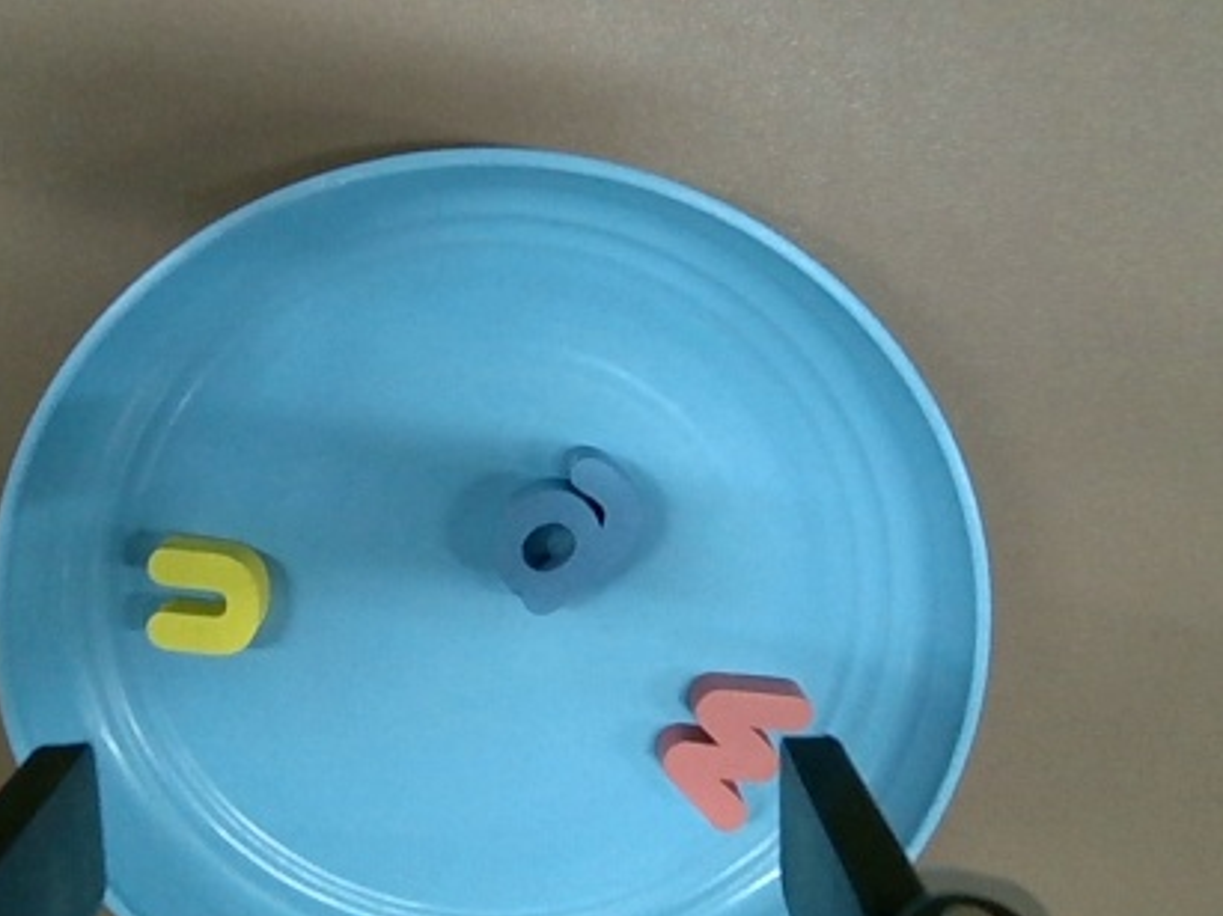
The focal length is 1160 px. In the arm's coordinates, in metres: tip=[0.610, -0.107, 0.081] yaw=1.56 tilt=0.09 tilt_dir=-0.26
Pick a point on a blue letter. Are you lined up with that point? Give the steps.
Blue letter: pixel (566, 527)
Where the gripper would land: (471, 541)
Gap right in the image ≈ 0.020 m
Gap up in the image ≈ 0.005 m
Image right, in the arm's axes = (cos(yaw), sin(yaw)) = (cos(1.56), sin(1.56)) = (0.011, 1.000)
Image up, in the arm's axes = (-sin(yaw), cos(yaw)) = (-1.000, 0.011)
Move = gap right × image right + gap up × image up = 0.020 × (0.011, 1.000) + 0.005 × (-1.000, 0.011) = (-0.005, 0.020) m
New position = tip + move = (0.610, -0.107) + (-0.005, 0.020) = (0.605, -0.087) m
Distance to move = √((-0.005)² + 0.020²) = 0.021 m
Lined up (within 0.02 m)? 0.021 ≥ 0.02, so no
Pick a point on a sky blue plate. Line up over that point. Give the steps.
Sky blue plate: pixel (453, 301)
Where the gripper would land: (471, 541)
Gap right in the image ≈ -0.003 m
Gap up in the image ≈ 0.051 m
Image right, in the arm's axes = (cos(yaw), sin(yaw)) = (cos(1.56), sin(1.56)) = (0.011, 1.000)
Image up, in the arm's axes = (-sin(yaw), cos(yaw)) = (-1.000, 0.011)
Move = gap right × image right + gap up × image up = -0.003 × (0.011, 1.000) + 0.051 × (-1.000, 0.011) = (-0.051, -0.002) m
New position = tip + move = (0.610, -0.107) + (-0.051, -0.002) = (0.559, -0.109) m
Distance to move = √((-0.051)² + (-0.002)²) = 0.051 m
Already lined up (within 0.02 m)? 0.051 ≥ 0.02, so no
